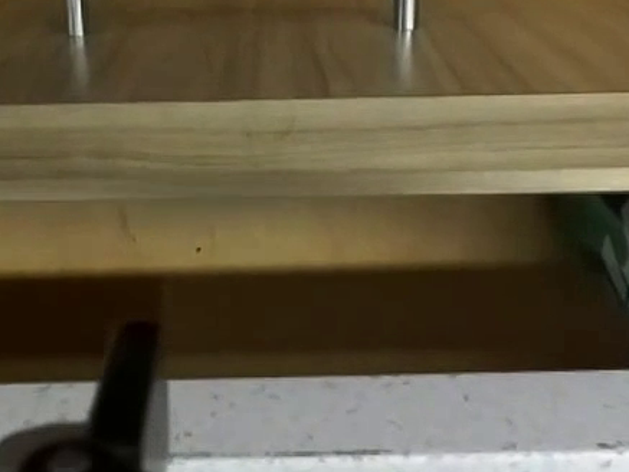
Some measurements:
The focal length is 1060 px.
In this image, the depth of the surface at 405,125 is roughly 271mm.
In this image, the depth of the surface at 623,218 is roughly 330mm.
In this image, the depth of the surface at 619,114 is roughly 276mm.
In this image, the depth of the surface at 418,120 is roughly 271mm.
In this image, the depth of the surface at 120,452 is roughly 121mm.
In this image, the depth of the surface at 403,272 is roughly 399mm.
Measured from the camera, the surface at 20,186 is 268mm away.
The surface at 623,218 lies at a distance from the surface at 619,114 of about 62mm.
